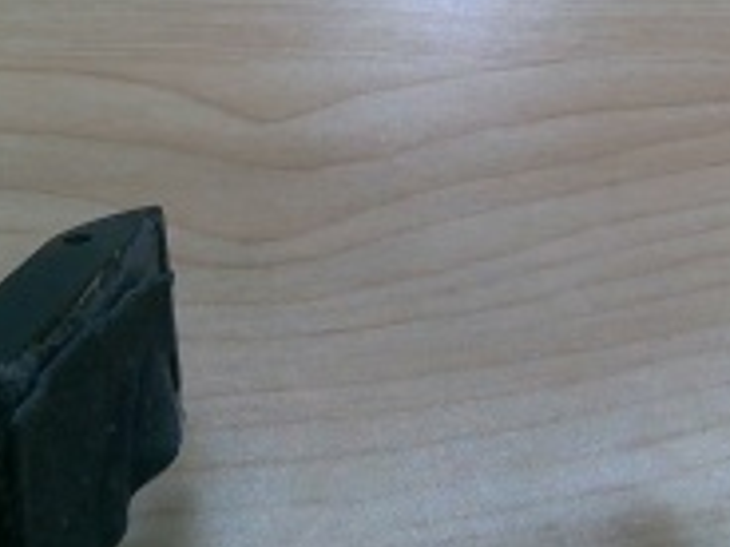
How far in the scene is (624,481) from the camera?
11.6 cm

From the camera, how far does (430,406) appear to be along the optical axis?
12.0 cm

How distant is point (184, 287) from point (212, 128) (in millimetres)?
31

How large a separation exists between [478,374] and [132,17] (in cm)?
9.0

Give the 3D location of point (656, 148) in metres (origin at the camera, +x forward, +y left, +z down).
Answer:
(0.152, -0.053, -0.023)

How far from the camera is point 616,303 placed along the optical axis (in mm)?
132

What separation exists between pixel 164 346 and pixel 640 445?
6.7 centimetres

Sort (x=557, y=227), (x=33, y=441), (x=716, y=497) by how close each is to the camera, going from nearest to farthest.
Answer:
(x=33, y=441)
(x=716, y=497)
(x=557, y=227)

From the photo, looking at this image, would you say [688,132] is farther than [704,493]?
Yes

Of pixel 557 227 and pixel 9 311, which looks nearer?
pixel 9 311

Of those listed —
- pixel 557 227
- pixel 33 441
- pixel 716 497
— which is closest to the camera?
pixel 33 441

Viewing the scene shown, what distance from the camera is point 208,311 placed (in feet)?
0.410

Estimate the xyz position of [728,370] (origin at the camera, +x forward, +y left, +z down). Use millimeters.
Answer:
(127, -55, 15)

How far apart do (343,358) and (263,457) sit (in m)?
0.018

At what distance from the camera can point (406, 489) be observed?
0.371ft

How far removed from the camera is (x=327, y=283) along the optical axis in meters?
0.129

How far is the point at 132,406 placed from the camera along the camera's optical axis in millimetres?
85

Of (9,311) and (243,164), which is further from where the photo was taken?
(243,164)

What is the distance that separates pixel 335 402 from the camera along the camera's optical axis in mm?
119

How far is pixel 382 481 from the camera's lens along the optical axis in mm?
114

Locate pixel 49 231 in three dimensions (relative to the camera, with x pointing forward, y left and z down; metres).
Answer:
(0.130, 0.046, -0.006)
